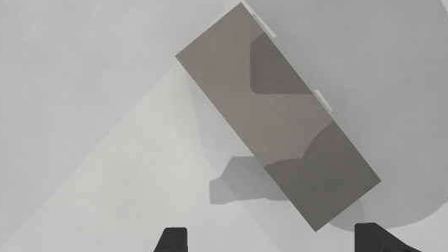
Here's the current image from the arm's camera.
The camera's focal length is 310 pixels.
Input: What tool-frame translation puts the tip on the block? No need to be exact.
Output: right: 1 cm, up: 6 cm, forward: 3 cm
